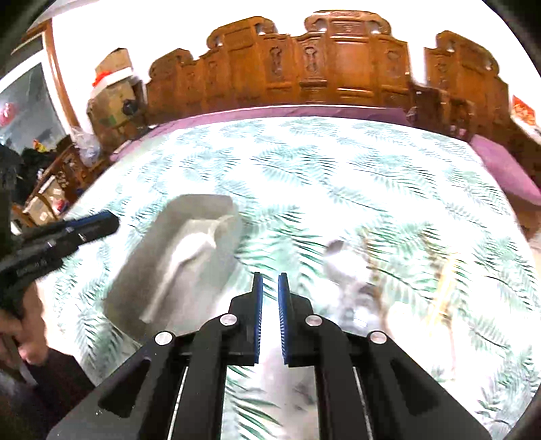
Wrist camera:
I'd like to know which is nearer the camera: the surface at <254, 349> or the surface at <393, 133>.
the surface at <254, 349>
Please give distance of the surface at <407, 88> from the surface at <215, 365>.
136 cm
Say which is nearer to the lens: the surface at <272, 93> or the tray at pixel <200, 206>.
the tray at pixel <200, 206>
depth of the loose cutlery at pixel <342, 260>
24 cm
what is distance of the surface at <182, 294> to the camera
24 cm
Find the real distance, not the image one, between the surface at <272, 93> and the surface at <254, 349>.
138 cm
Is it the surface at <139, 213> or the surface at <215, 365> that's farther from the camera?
the surface at <139, 213>
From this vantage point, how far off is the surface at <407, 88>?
78 cm
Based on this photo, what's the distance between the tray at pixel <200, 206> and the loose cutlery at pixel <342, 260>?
22 cm
